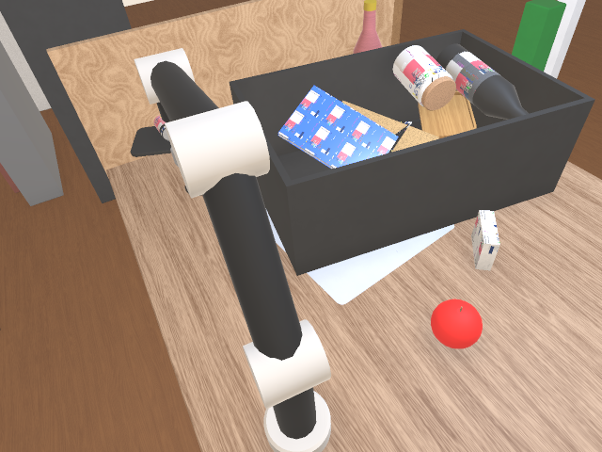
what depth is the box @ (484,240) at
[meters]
0.747 m, roughly.
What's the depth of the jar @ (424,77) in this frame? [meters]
Depth: 0.917 m.
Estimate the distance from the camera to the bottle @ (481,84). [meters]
Somewhere near 0.884 m.
